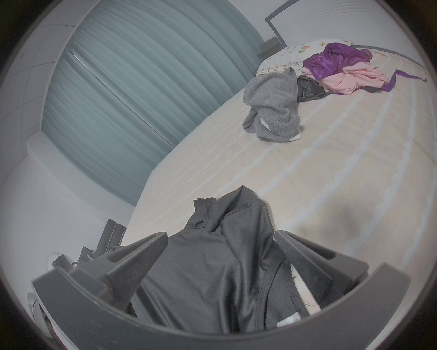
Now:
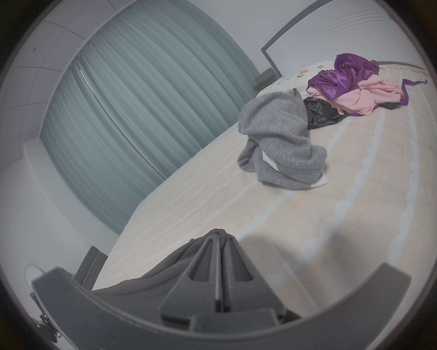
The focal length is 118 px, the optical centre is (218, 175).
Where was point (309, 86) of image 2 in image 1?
[303, 66]
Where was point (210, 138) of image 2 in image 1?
[214, 105]
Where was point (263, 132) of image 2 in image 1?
[260, 104]
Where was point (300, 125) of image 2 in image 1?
[287, 99]
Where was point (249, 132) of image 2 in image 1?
[251, 103]
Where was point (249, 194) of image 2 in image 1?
[251, 146]
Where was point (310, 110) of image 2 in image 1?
[301, 86]
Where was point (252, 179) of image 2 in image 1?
[253, 137]
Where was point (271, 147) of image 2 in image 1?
[265, 115]
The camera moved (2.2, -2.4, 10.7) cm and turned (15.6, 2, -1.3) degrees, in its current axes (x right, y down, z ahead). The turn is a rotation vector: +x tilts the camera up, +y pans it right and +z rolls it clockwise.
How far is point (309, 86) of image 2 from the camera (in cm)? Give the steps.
Match in image 1: (303, 66)
Lens distortion: too large to triangulate
Depth by eye ≈ 22.4 cm
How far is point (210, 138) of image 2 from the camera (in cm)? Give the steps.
Match in image 1: (214, 105)
Lens distortion: too large to triangulate
Depth by eye ≈ 130.8 cm
